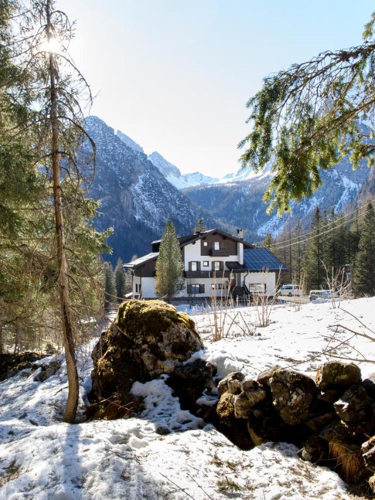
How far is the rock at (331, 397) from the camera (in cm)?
380.9
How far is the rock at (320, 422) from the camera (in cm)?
375.4
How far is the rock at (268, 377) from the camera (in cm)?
435.2
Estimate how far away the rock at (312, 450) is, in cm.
358.2
